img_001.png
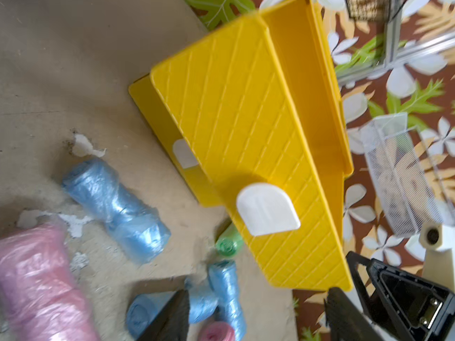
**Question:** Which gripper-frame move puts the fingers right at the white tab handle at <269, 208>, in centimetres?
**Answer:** 0.4 cm to the right, 0.3 cm up, 5.4 cm forward

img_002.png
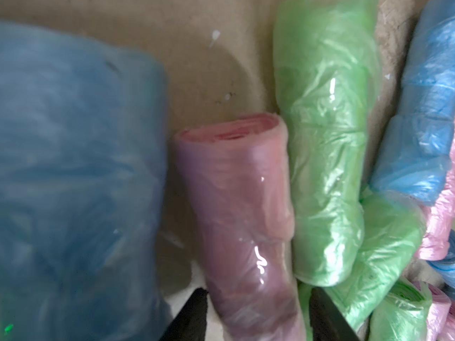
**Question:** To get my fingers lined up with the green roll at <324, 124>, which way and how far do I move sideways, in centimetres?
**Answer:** 2.4 cm to the right

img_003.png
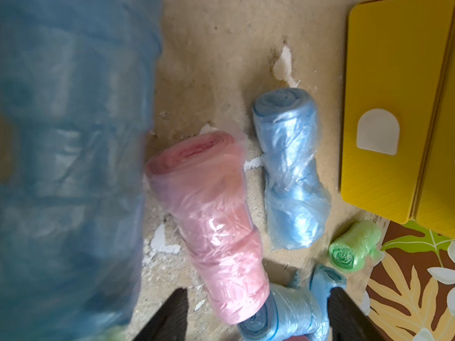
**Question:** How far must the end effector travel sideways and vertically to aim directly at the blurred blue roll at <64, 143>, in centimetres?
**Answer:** 5.0 cm to the left, 6.6 cm up

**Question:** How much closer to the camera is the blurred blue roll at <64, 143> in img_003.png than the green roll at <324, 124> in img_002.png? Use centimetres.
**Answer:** 2.8 cm

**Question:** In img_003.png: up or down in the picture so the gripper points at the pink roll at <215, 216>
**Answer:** up

